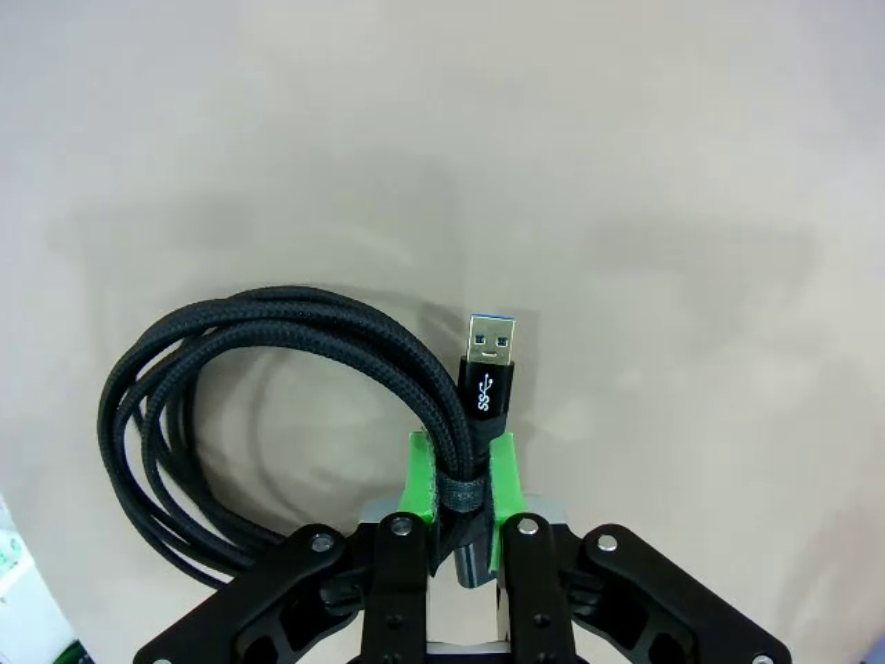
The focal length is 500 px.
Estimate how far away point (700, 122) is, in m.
0.129
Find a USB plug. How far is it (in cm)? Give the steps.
Position in the image: (492, 356)
Edges: (479, 420), (494, 316)
Size in pixels = sqrt((494 - 479)**2 + (420 - 316)**2) = 105 px
Physical size ~ 2.9 cm
Distance = focal length * physical size / size in pixels = 500 * 2.9 / 105 = 13.8 cm
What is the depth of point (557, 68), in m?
0.128
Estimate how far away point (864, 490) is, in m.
0.168
